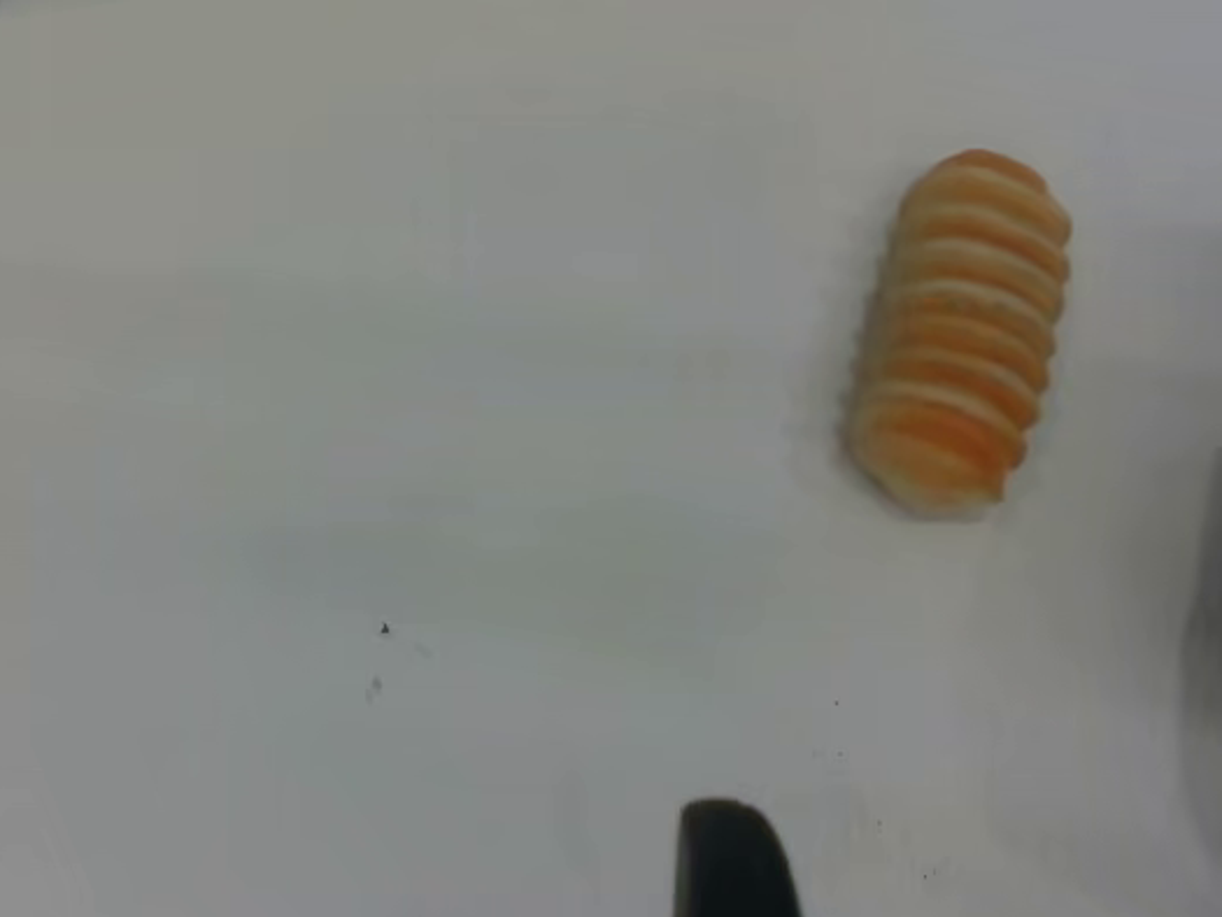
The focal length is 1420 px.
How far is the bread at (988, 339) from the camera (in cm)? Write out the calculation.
Actual size ≈ 6.2 cm
Edge pixels: (874, 314), (1051, 354)
Size in pixels = sqrt((1051 - 874)^2 + (354 - 314)^2) = 181 px
Depth = focal length * actual size / size in pixels = 1420 * 6.2 / 181 = 48.6 cm
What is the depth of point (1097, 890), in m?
0.452
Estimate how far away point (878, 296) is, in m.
0.544
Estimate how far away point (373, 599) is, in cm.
49.7
